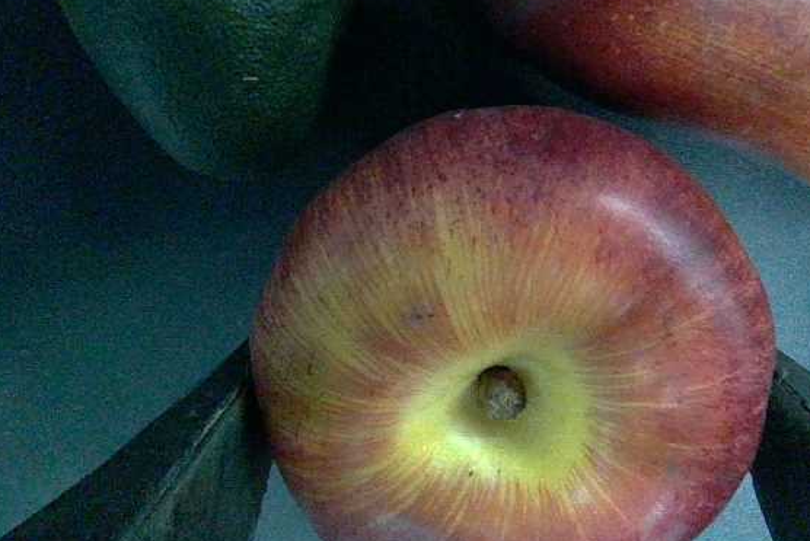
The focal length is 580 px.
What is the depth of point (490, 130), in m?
0.075
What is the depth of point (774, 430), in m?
0.082
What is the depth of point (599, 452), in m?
0.073
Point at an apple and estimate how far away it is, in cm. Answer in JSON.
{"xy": [513, 333], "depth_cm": 7.0}
